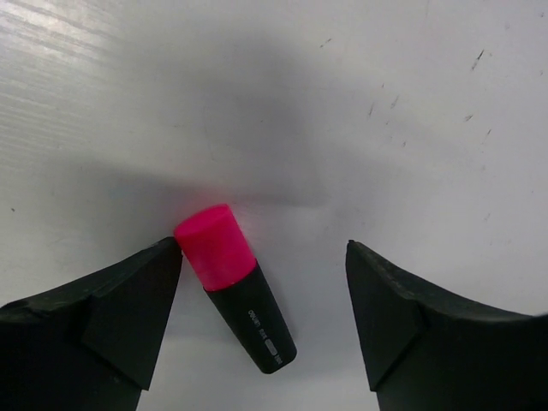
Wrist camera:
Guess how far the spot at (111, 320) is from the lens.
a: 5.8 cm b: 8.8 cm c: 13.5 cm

b

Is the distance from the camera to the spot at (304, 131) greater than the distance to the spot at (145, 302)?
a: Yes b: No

a

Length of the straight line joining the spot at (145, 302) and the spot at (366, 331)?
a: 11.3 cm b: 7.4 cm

b

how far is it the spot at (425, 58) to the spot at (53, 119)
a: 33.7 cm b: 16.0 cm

b

